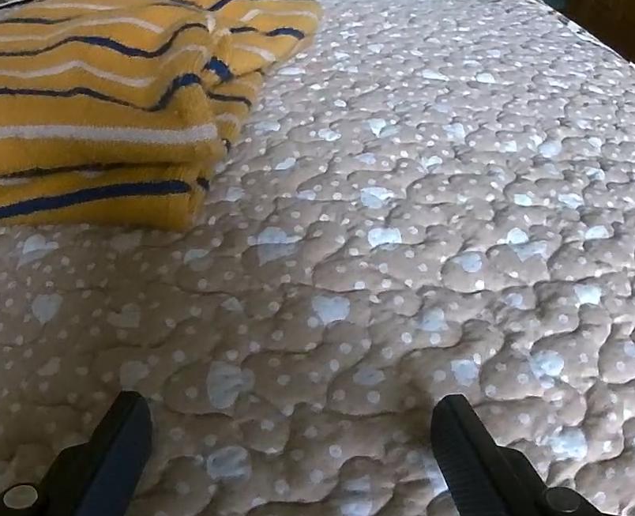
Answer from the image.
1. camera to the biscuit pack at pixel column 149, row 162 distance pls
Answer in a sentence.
No biscuit pack in view, so I can't say.
2. Find the folded striped garment. Give the pixel, then the depth in inches.
column 78, row 114, 6.3 inches
3. Measure the surface at column 244, row 171 to the surface at column 565, row 442, straight line. Answer in a sentence.
The straight-line distance between the surface at column 244, row 171 and the surface at column 565, row 442 is 6.5 inches.
4. Determine the additional camera distance of the surface at column 376, row 192 over the surface at column 80, row 148. Answer in a sentence.
Subtracting the depth of the surface at column 80, row 148 from that of the surface at column 376, row 192 gives 1.6 inches.
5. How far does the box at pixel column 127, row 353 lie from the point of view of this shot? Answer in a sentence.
I don't see the box anywhere in the frame.
